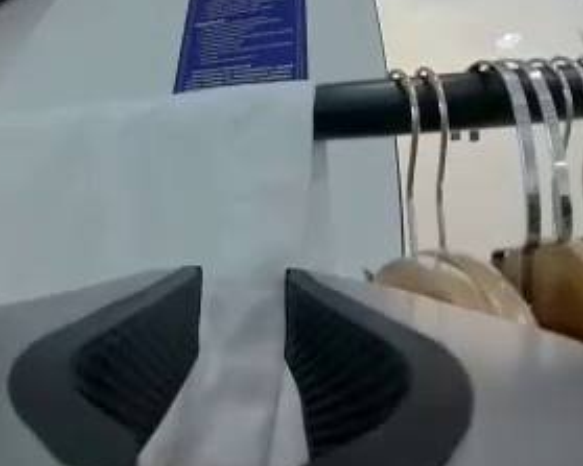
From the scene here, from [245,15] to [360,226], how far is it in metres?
0.50

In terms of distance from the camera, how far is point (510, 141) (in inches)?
28.76

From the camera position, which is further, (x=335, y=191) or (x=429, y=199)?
(x=429, y=199)

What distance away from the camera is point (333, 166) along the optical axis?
53.3 cm

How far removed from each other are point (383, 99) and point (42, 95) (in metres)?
1.03

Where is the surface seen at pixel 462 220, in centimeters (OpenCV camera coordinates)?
(41.6, -1.1, 75.8)

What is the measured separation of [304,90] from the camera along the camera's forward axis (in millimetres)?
120

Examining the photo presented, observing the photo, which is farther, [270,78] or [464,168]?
[464,168]

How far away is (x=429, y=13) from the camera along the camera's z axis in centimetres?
80.5

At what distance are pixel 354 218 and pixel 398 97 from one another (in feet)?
1.39

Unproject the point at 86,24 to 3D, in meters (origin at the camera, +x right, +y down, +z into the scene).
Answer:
(-0.621, -0.590, 0.679)

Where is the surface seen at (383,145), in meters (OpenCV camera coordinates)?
(0.159, -0.141, 0.520)

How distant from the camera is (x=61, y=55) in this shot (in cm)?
69.6

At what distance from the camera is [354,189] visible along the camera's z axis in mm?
526

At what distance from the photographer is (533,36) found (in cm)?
75.0

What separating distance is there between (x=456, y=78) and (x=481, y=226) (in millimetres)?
764

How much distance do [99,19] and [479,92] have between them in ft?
3.32

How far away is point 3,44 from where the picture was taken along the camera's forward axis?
0.79m

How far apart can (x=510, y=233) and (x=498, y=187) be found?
4.58 inches

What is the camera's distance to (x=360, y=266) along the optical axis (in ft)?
1.72
